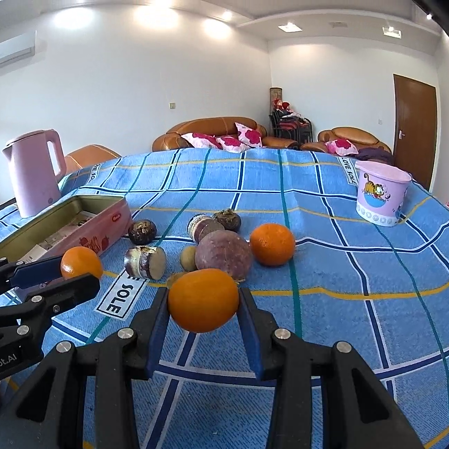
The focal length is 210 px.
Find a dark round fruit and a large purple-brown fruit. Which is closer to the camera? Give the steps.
Dark round fruit: at (142, 231), depth ≈ 25.5 cm
Large purple-brown fruit: at (223, 250), depth ≈ 16.7 cm
Depths: 16.7 < 25.5
Closer to the camera: large purple-brown fruit
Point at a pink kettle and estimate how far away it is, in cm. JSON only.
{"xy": [35, 181], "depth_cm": 39.8}
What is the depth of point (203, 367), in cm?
12.2
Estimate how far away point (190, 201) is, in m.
0.356
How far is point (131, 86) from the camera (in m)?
1.966
